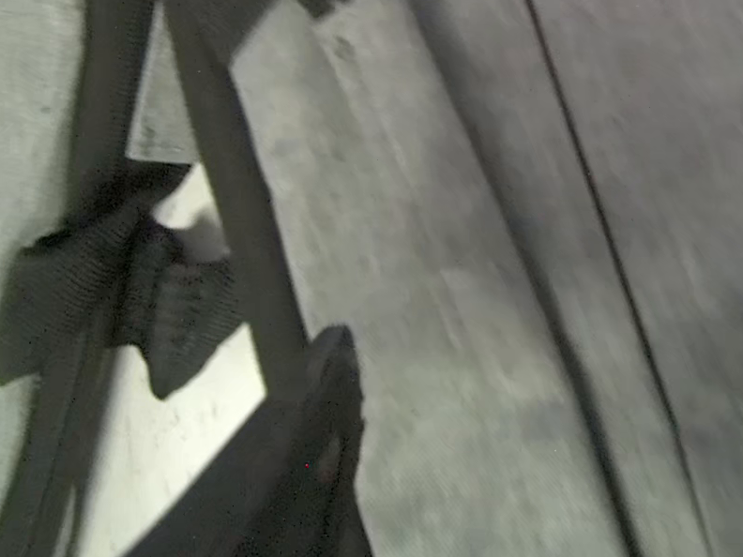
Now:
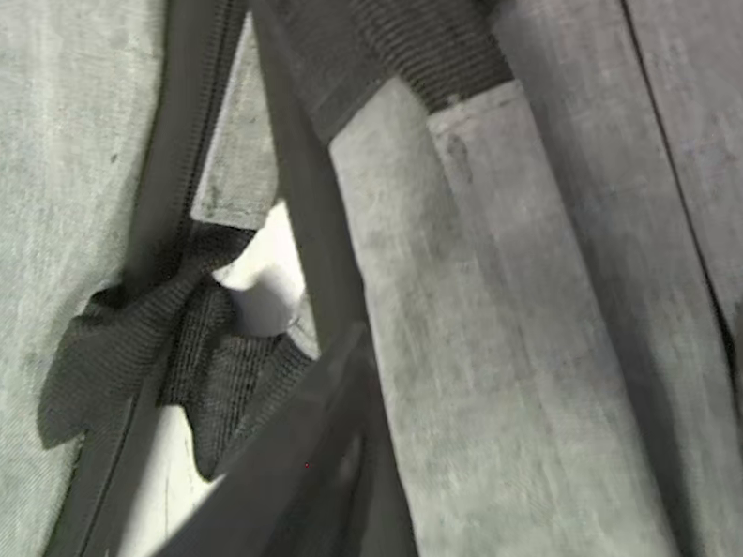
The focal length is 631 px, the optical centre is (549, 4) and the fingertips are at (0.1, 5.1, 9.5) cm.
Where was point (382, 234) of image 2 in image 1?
[284, 142]
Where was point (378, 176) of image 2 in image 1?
[276, 88]
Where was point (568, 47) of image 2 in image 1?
out of view
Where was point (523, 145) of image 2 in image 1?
[402, 35]
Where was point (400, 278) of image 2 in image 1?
[304, 182]
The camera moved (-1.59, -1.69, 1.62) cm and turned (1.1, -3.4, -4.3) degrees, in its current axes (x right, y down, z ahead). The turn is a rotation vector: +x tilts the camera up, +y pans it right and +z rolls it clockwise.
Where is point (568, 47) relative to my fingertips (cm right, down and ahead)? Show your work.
In image 1: out of view, so can't triangulate
Depth by eye ≈ 10.4 cm
Right of the camera = (x - centre x) * depth / focal length = (568 - 549) * 10.4 / 631 = 0.3 cm
Down from the camera = (y - centre y) * depth / focal length = (47 - 4) * 10.4 / 631 = 0.7 cm
From the fingertips = (right, down, depth) - fingertips = (0.3, 0.7, 10.4) - (0.1, 5.1, 9.5) = (0.2, -4.4, 0.9) cm
Between the fingers? no
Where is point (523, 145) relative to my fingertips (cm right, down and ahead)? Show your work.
In image 1: (402, 35)
Lens distortion: small
Corrected for the turn = (402, 35) rotated by (-1.1, 3.4, 4.3) degrees = (438, 37)
Shift in y = 37 - 145 = -108 px
Pixels from centre = 37 - 4 = 33 px
Depth = (focal length * move down - pixels from centre * move ahead) / shift = (631 * (-1.69) - 33 * 1.62) / (-108) = (-1066.39 - 53.46) / (-108) = -1119.85 / (-108) = 10.4 cm
Right of the camera = (x - centre x) * depth / focal length = (523 - 549) * 10.4 / 631 = -0.4 cm
Down from the camera = (y - centre y) * depth / focal length = (145 - 4) * 10.4 / 631 = 2.3 cm
From the fingertips = (right, down, depth) - fingertips = (-0.4, 2.3, 10.4) - (0.1, 5.1, 9.5) = (-0.5, -2.8, 0.9) cm
Between the fingers? no
